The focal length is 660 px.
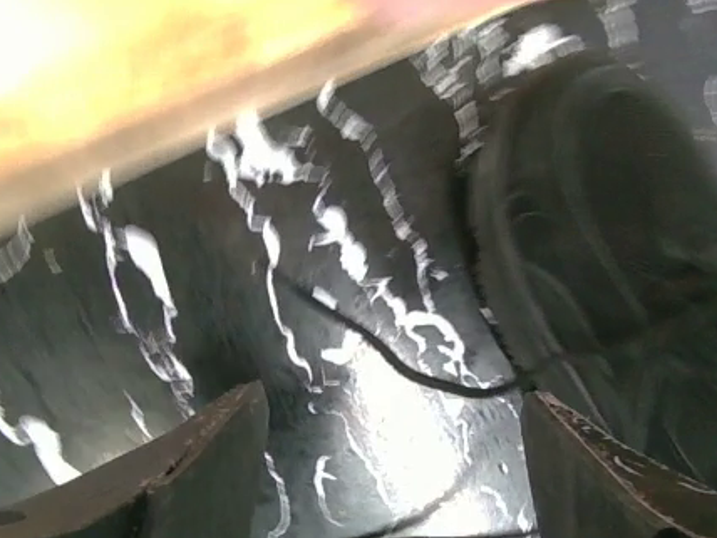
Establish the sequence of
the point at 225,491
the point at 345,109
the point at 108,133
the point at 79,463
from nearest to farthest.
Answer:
the point at 225,491 < the point at 108,133 < the point at 79,463 < the point at 345,109

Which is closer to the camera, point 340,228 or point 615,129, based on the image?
point 615,129

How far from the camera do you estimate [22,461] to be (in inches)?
9.02

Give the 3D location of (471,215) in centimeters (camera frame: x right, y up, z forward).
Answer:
(4.5, 2.1, 26.0)

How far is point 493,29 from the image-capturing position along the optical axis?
28.1cm

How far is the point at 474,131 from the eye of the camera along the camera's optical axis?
275 mm

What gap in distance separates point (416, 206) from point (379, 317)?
4.7 cm

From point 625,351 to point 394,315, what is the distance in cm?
9.1

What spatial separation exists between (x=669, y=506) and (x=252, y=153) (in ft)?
0.685

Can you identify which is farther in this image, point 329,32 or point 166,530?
point 329,32

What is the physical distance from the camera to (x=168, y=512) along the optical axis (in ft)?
0.289

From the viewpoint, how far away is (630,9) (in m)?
0.295

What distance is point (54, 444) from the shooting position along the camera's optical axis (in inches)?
9.12

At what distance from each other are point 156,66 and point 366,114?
89mm

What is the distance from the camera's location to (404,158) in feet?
0.878

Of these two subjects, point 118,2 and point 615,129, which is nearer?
point 615,129

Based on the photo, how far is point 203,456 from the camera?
0.337 feet

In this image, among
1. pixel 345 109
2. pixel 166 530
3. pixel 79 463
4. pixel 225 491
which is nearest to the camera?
pixel 166 530

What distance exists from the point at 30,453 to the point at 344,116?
16.9 centimetres

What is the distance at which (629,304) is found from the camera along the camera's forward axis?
0.664 ft

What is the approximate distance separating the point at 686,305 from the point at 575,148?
62 millimetres

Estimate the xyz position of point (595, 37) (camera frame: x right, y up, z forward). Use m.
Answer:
(0.106, 0.103, 0.290)

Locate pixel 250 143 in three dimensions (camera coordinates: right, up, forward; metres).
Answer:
(-0.041, 0.047, 0.257)
